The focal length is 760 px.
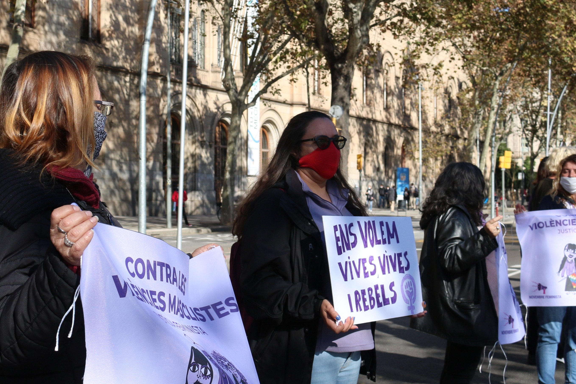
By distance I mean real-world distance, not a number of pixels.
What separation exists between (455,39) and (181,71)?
14.9 metres

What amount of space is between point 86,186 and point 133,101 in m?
31.5

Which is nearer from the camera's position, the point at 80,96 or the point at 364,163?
the point at 80,96

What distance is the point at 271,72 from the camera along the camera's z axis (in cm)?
3044

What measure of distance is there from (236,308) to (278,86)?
1510 inches

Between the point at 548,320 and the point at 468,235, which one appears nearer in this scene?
the point at 468,235

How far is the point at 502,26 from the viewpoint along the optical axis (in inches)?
945

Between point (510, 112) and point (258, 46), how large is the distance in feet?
68.5

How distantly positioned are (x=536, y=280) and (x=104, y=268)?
483 cm

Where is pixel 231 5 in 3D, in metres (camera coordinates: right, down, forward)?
(-1.87, -6.12, 24.90)

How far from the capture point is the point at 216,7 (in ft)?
100

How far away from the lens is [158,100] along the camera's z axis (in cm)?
3352

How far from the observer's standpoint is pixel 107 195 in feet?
101

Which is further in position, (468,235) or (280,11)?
(280,11)

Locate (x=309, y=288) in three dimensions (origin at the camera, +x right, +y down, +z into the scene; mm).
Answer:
(90, 412, 3237)

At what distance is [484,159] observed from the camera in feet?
127

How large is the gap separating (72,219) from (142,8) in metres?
33.1

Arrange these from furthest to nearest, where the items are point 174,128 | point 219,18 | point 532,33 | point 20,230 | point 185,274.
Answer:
point 174,128 → point 219,18 → point 532,33 → point 185,274 → point 20,230

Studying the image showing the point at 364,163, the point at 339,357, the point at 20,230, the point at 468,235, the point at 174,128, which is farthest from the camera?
the point at 364,163

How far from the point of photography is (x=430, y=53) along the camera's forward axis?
90.5ft

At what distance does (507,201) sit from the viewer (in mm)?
67779

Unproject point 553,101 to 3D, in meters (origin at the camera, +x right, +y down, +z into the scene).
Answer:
(16.64, -5.68, 47.85)

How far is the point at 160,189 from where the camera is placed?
33.4 m
